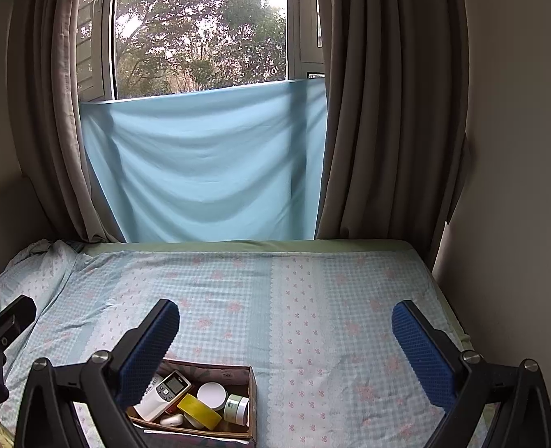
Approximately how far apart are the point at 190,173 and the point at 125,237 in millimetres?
616

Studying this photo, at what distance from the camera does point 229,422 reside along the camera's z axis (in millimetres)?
438

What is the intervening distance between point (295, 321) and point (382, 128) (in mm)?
727

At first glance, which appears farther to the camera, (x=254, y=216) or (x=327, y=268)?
(x=254, y=216)

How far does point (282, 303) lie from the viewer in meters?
0.758

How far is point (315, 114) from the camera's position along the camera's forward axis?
989 millimetres

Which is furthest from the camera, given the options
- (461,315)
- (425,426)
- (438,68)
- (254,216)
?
(254,216)

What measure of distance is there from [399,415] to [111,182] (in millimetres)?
1547

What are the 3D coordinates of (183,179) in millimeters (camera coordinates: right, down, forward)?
(-441, -216, 1147)

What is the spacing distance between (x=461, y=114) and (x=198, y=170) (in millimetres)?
1138

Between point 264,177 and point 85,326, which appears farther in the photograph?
point 264,177

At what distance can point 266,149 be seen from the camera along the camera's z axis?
1073 mm

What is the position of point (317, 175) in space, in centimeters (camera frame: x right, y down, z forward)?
(19.3, -22.3, 113.4)

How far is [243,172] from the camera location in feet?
3.702

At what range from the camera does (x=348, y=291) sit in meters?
0.776

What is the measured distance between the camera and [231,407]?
423 millimetres

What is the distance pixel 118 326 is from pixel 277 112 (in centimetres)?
101.5

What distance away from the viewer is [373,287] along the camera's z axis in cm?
77.9

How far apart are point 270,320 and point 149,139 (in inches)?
37.91

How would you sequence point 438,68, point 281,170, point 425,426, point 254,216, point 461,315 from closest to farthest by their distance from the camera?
1. point 425,426
2. point 438,68
3. point 461,315
4. point 281,170
5. point 254,216

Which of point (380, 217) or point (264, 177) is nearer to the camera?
point (380, 217)

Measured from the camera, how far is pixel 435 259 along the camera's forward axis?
0.992 m

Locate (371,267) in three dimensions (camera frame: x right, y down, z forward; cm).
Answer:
(34.6, 15.5, 85.8)
